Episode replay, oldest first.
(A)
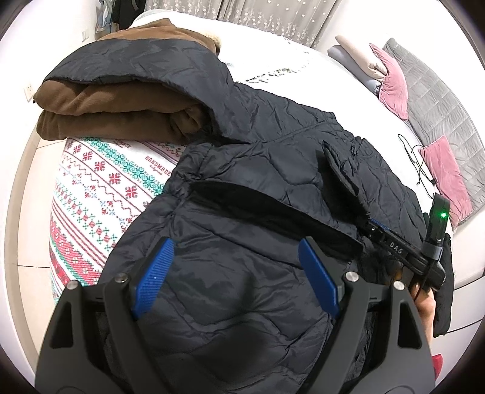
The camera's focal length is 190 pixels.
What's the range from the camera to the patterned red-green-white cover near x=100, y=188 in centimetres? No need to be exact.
17

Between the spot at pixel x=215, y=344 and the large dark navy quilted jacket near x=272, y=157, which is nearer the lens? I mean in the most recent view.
spot at pixel x=215, y=344

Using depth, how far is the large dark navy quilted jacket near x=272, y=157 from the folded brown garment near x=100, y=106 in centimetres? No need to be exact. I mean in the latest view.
24

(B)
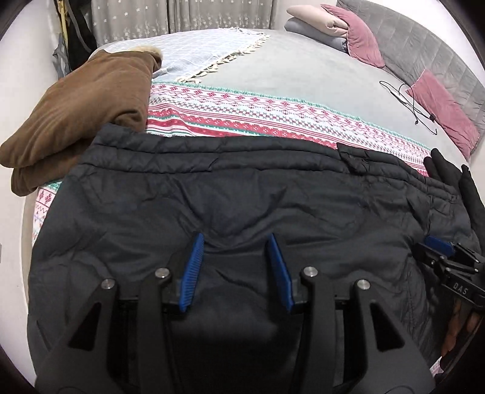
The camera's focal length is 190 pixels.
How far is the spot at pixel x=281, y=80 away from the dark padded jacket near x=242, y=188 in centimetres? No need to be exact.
38

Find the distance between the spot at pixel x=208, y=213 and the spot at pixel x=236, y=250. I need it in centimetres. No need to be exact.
3

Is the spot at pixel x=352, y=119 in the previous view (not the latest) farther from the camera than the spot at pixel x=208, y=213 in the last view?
Yes

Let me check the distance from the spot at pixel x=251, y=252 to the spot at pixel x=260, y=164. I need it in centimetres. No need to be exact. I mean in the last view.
8

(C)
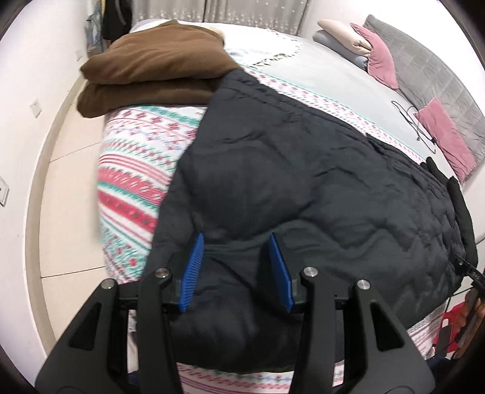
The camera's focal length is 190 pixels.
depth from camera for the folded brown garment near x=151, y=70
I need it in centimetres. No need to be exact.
19

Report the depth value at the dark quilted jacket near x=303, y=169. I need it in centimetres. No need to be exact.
17

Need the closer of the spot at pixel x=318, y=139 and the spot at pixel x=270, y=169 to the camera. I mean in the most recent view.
spot at pixel x=270, y=169

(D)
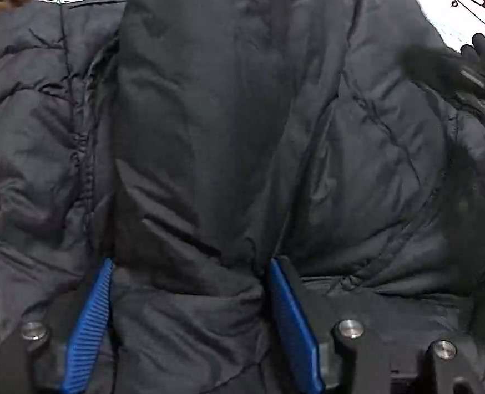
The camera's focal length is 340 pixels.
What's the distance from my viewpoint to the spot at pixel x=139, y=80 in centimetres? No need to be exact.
11

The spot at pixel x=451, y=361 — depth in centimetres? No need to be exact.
6

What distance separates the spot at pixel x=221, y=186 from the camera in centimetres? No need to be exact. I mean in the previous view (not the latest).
14

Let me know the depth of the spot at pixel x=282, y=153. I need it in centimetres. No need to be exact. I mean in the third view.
17

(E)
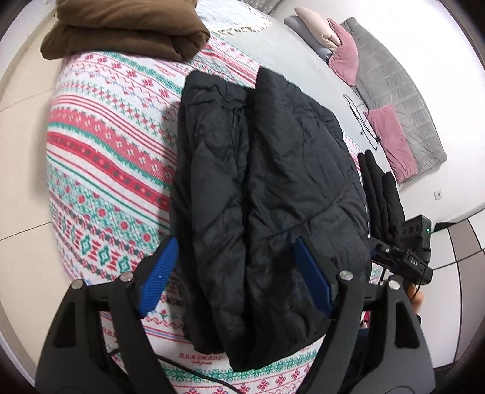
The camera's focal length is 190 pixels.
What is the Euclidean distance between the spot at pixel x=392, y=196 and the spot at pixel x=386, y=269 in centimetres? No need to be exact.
32

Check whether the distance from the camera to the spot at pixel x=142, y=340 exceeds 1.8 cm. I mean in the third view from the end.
Yes

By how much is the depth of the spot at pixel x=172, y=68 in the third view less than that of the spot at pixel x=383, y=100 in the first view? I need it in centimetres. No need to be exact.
78

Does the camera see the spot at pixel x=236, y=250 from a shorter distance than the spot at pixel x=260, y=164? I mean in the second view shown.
Yes

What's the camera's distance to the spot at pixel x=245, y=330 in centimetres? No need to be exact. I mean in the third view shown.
9

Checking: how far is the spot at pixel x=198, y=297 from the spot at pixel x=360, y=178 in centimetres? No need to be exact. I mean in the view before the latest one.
7

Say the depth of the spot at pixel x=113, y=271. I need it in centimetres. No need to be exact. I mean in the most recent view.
12

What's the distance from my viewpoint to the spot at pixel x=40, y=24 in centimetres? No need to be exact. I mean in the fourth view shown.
12

